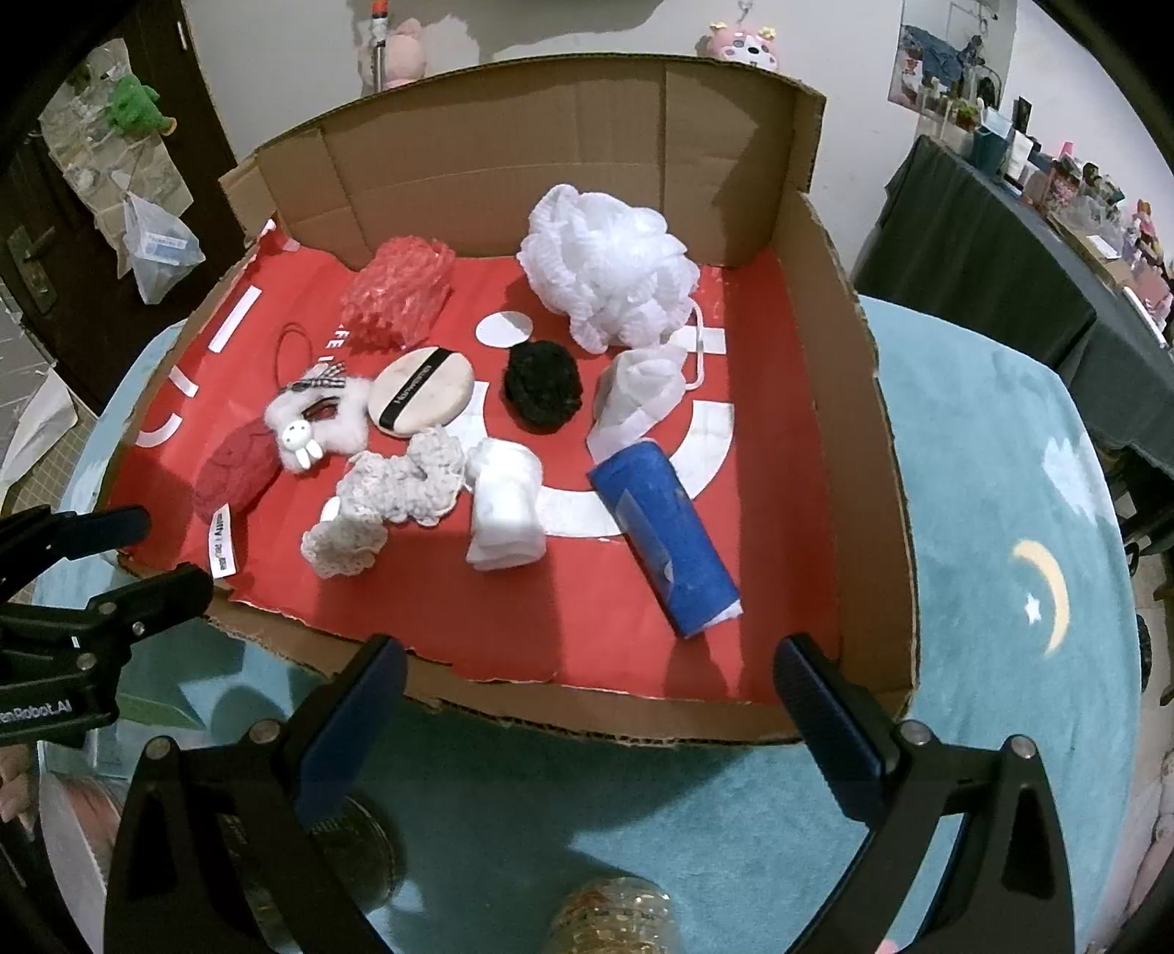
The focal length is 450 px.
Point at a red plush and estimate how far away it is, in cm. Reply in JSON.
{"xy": [242, 468], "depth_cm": 17.2}
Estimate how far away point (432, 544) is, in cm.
17.6
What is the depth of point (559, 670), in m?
0.151
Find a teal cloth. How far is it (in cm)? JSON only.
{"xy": [503, 816], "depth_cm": 13.2}
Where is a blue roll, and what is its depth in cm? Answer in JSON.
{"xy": [637, 485], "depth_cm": 16.8}
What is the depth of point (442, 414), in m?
0.193
